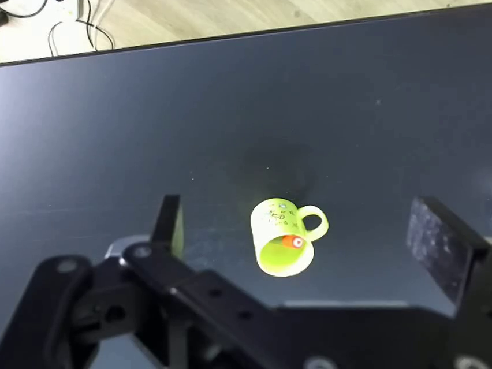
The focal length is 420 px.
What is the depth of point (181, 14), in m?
1.296
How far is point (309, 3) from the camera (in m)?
1.304
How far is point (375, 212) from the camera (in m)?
0.734
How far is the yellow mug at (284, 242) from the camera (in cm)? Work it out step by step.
True size ≈ 11.9 cm
Endpoints: (276, 276), (293, 204)
Size in pixels = √((293 − 276)² + (276 − 204)²) = 74 px
Distance from the camera = focal length × true size ÷ size in pixels = 420 × 11.9 ÷ 74 = 67.5 cm
